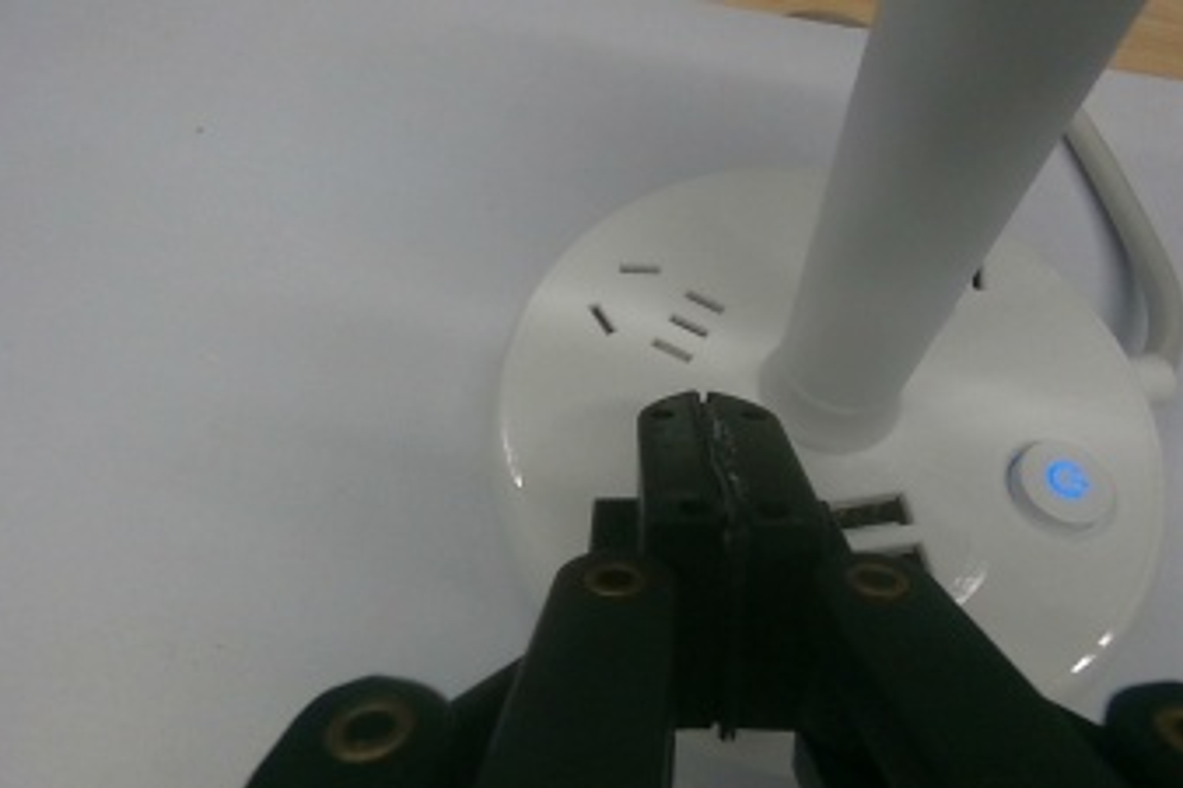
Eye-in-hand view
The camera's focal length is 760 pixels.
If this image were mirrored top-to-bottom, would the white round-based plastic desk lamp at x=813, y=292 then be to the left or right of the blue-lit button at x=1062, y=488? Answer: left
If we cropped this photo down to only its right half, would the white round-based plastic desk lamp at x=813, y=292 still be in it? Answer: yes
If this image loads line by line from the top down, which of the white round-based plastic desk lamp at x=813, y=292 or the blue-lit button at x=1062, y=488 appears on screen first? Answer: the white round-based plastic desk lamp
